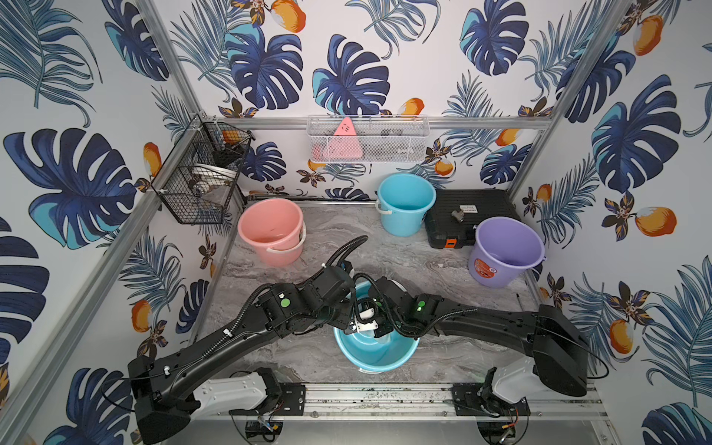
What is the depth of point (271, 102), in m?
0.909
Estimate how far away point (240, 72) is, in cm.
83.7
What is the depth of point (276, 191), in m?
1.287
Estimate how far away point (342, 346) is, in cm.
66.1
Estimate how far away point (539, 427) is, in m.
0.726
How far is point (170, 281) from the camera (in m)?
0.816
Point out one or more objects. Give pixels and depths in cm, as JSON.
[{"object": "purple plastic bucket", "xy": [503, 248], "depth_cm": 88.2}, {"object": "black tool case orange latches", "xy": [451, 221], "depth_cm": 108.2}, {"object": "black wire basket", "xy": [198, 183], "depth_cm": 84.6}, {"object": "silver metal pipe fitting", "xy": [459, 216], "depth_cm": 107.7}, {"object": "aluminium base rail", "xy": [323, 401], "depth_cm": 77.0}, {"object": "pink triangle item", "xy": [344, 144], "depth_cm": 90.2}]
